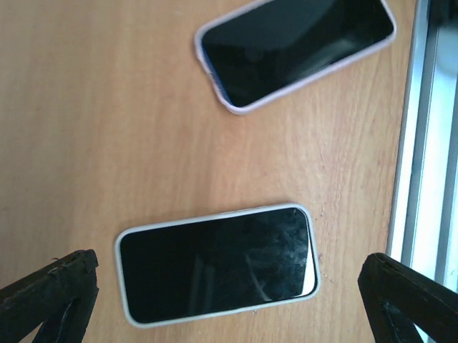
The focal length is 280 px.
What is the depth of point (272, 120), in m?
0.227
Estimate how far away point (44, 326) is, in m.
0.080
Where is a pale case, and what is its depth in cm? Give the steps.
Pixel: (214, 264)
Endpoints: (119, 281), (316, 249)
Size in the image = √((316 - 119)² + (281 - 249)²) = 200 px
Actual size ≈ 15.3 cm
Distance from the camera = focal length · actual size / size in the image = 280 · 15.3 / 200 = 21.4 cm
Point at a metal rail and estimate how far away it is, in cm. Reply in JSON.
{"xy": [429, 143], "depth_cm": 23.0}
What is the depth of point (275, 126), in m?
0.227
